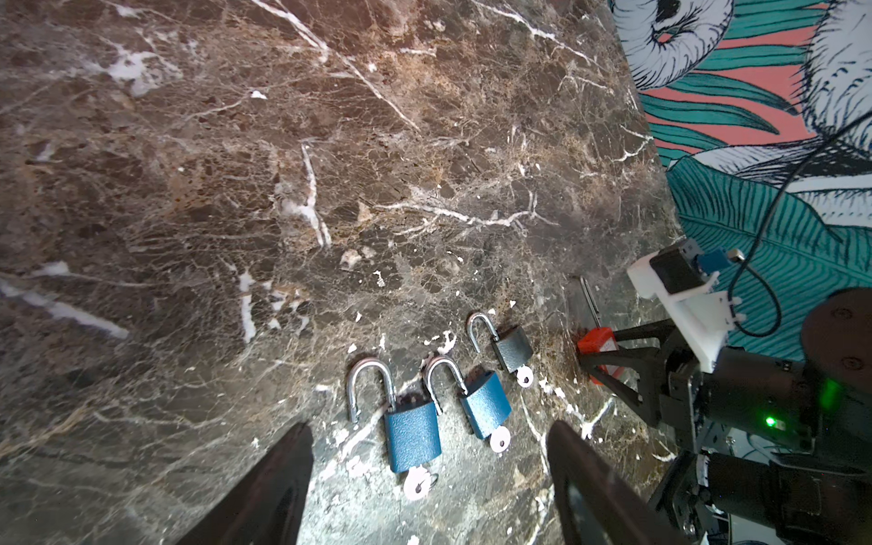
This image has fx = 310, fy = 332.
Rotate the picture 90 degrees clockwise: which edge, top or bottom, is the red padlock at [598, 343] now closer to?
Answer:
bottom
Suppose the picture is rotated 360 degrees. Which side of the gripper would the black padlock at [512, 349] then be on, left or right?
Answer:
right
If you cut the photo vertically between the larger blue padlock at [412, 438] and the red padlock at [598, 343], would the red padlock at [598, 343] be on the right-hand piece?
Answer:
yes
